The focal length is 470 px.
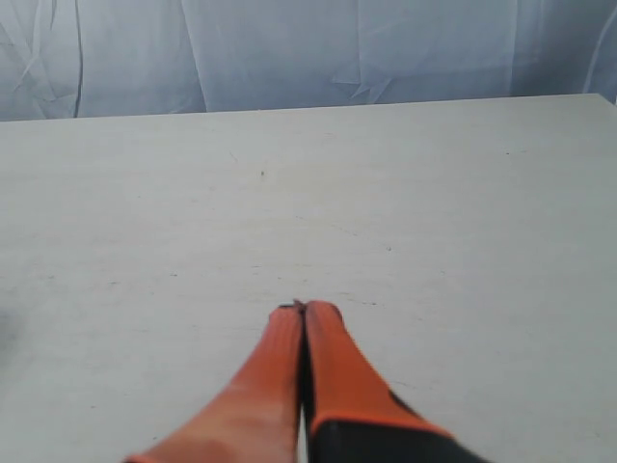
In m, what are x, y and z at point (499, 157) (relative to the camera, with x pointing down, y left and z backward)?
(-0.060, -0.213, -0.527)

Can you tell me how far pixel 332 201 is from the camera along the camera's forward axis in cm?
47.5

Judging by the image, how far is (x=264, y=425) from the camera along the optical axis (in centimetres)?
6.7

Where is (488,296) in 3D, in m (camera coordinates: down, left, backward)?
(0.064, -0.136, -0.358)

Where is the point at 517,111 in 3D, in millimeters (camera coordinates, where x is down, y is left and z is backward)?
(-130, -272, -621)

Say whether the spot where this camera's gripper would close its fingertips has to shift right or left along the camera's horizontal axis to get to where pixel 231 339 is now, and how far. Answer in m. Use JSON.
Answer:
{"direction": "left", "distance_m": 0.053}

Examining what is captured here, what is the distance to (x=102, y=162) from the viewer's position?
573 mm

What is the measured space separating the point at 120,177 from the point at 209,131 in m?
0.14

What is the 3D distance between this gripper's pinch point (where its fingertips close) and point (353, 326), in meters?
0.23

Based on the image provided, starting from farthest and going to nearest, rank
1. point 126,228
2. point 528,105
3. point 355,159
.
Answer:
1. point 528,105
2. point 355,159
3. point 126,228

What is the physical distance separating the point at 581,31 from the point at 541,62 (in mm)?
64

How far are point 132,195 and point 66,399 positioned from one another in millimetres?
244

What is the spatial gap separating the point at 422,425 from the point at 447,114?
0.60 m

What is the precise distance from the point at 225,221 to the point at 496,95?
0.49 metres

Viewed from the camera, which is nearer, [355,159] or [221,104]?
[355,159]

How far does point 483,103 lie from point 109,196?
0.49 m

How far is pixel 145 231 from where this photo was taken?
0.45 meters

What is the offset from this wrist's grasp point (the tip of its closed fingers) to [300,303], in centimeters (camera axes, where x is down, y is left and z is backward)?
(3.8, 0.5, -24.0)

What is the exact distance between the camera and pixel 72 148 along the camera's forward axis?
61.1cm

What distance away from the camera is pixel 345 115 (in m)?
0.65

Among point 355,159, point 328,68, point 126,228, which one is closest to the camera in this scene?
point 126,228

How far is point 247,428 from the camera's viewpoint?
6.6 cm

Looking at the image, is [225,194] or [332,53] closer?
[225,194]

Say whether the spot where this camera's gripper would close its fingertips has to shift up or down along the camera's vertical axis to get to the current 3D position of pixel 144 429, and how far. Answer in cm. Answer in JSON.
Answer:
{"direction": "down", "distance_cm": 9.9}

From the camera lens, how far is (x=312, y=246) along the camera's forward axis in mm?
419

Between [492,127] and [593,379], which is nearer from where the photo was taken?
[593,379]

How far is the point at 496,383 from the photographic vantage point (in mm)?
299
